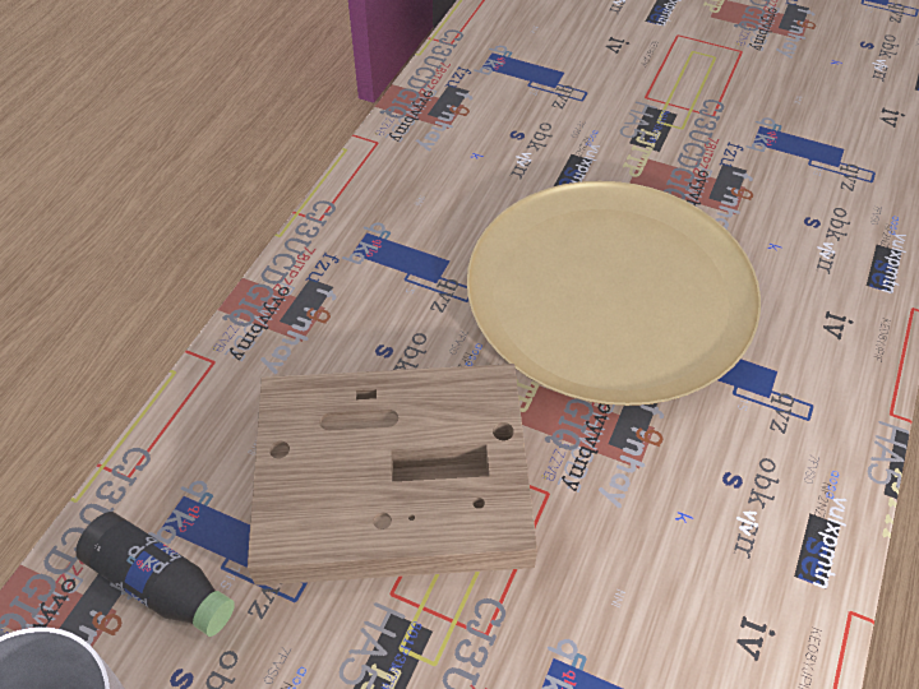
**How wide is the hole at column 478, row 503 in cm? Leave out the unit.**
1

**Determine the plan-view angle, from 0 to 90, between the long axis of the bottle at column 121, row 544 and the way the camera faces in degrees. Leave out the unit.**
58

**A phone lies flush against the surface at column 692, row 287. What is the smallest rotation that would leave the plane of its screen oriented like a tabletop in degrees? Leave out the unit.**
0

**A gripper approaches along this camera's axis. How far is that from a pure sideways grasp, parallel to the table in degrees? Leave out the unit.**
53

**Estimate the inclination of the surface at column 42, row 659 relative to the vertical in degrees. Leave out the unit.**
3

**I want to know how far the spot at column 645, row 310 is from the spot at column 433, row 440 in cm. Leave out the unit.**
26

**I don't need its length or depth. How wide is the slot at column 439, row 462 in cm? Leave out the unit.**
3

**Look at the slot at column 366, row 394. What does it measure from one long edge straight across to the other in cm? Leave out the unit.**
1

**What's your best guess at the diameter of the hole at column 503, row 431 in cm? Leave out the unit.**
2

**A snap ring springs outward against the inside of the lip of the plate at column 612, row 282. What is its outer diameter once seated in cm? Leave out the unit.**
27

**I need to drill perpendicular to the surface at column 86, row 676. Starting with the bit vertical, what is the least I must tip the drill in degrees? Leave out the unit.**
84

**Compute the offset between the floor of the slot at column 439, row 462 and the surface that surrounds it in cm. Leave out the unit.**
3

